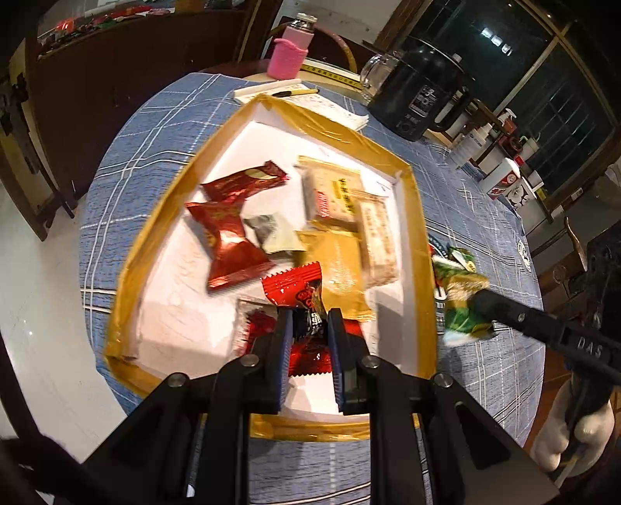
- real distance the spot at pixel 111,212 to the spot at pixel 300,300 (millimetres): 208
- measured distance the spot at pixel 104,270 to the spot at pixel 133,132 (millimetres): 217
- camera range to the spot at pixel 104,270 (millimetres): 152
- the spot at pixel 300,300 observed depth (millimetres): 122
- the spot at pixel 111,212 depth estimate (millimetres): 174
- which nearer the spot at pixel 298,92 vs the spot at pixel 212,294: spot at pixel 212,294
